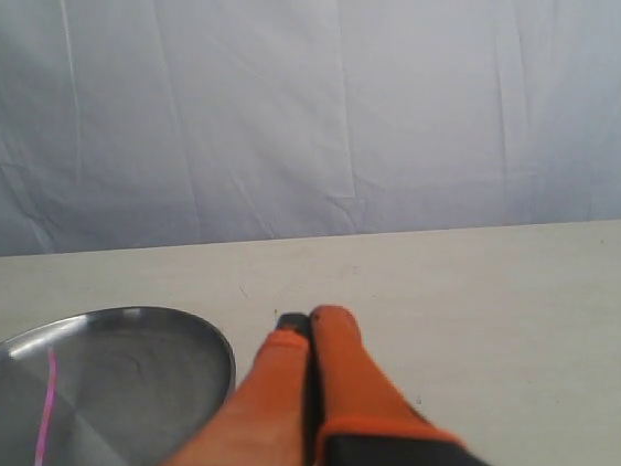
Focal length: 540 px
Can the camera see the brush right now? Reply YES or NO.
NO
Could you estimate how much farther the point at (359, 134) is from the camera than the point at (323, 384), in cm? Roughly is fine.
approx. 60 centimeters
